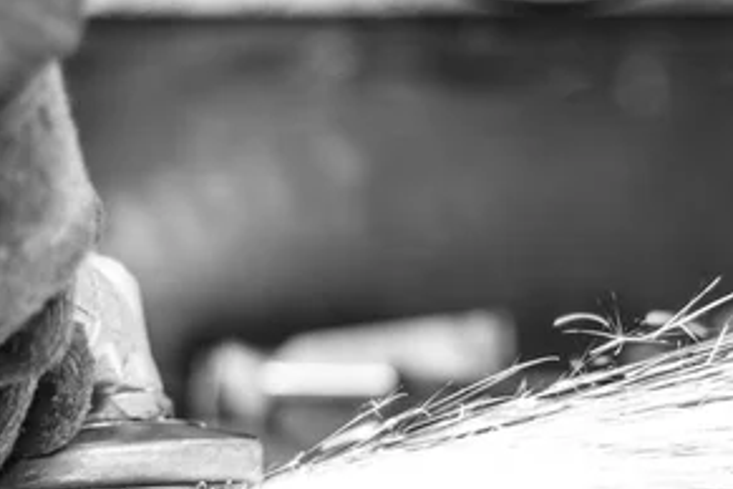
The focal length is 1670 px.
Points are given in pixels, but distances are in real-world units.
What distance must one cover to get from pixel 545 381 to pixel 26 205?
5.09ft

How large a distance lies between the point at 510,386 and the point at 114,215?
2.13 ft

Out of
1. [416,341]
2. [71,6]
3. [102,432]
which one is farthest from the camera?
[416,341]

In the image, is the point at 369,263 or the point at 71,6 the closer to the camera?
the point at 71,6

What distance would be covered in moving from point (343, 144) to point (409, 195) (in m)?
0.13

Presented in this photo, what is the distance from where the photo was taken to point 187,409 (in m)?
2.43

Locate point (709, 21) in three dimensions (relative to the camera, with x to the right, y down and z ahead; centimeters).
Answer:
(53, -35, 258)

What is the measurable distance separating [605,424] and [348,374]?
1.00m

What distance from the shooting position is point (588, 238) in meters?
2.61

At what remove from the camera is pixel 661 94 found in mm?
2602

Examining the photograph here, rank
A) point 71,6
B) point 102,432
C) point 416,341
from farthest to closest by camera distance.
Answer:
1. point 416,341
2. point 102,432
3. point 71,6

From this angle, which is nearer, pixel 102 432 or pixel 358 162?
pixel 102 432

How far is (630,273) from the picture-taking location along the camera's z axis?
103 inches

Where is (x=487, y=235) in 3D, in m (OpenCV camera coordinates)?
(0.19, -0.01, 2.60)

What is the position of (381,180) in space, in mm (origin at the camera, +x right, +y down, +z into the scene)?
(24, -98, 2580)

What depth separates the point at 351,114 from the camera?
256 centimetres

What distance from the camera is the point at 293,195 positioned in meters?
2.55

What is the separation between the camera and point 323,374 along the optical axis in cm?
236

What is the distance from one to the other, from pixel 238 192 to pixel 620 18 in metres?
0.64

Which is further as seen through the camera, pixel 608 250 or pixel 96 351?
pixel 608 250

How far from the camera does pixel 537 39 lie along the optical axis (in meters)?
2.57

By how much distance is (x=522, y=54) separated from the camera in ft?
8.46

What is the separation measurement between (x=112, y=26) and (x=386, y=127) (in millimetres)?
433
